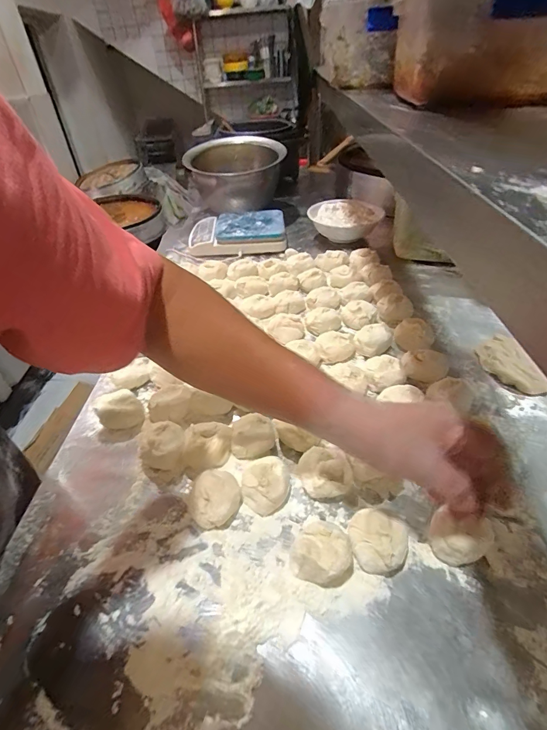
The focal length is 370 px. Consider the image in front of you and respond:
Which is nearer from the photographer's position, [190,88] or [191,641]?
[191,641]

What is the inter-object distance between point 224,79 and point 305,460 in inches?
98.87

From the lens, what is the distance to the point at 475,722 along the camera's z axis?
26.5 cm

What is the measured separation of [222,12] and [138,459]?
238.0 cm

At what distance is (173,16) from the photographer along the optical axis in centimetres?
185.9

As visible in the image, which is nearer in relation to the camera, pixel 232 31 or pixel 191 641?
pixel 191 641

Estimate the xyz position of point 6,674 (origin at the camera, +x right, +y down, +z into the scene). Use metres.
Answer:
(-0.207, 0.238, 0.287)

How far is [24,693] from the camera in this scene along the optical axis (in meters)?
0.279

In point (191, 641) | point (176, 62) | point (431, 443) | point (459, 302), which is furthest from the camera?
point (176, 62)

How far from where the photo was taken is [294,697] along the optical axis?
11.06 inches

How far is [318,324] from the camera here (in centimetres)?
56.4

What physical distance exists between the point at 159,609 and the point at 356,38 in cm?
74.1

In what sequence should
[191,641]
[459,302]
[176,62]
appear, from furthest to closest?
[176,62], [459,302], [191,641]

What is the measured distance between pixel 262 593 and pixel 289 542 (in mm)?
51

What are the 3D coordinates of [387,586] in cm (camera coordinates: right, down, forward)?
(9.6, 18.7, 32.7)

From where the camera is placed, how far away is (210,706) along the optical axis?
10.88 inches

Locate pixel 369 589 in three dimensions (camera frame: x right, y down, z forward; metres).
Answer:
(0.081, 0.190, 0.326)

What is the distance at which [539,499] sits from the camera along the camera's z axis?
373 millimetres

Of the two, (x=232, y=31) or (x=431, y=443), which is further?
(x=232, y=31)

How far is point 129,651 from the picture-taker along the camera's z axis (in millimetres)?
298

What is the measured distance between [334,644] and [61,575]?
0.245 metres

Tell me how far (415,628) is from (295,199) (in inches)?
38.14

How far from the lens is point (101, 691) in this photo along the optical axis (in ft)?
0.923
